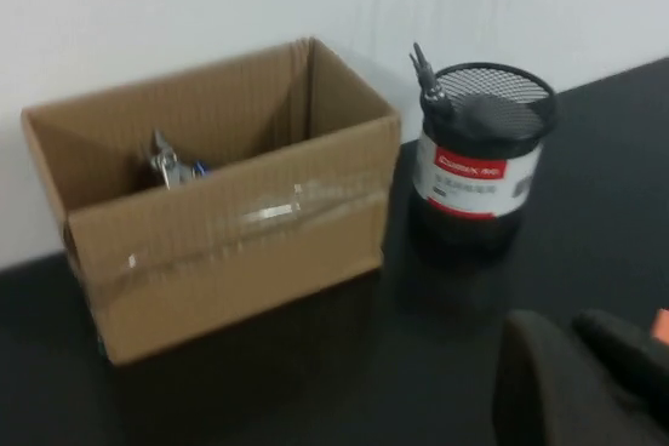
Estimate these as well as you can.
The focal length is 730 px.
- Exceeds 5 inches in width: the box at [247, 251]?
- yes
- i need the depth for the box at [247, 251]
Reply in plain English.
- Relative to the camera, the box at [247, 251] sits at a depth of 17.8 inches.
